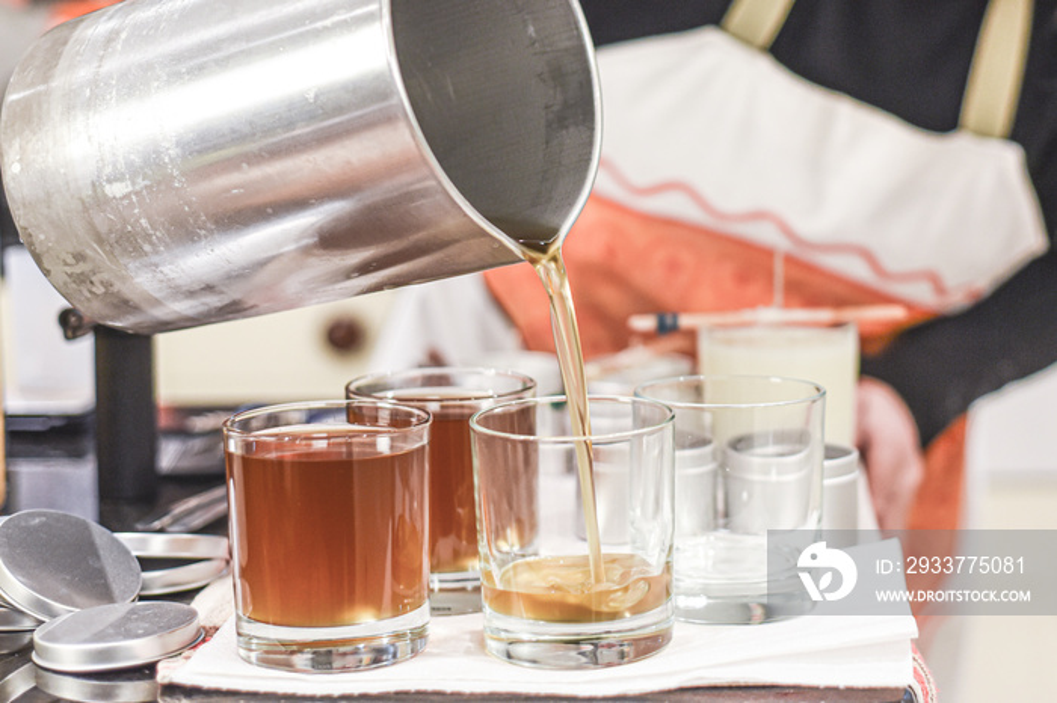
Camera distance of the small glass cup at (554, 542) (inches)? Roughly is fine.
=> Close to 26 inches.
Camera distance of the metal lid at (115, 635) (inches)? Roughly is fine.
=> Close to 25 inches.
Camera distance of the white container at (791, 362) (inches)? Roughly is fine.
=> Close to 39 inches.
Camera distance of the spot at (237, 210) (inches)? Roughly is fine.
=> Close to 26 inches.
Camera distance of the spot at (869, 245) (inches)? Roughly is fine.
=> Close to 53 inches.
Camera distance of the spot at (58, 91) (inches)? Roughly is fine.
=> Close to 27 inches.
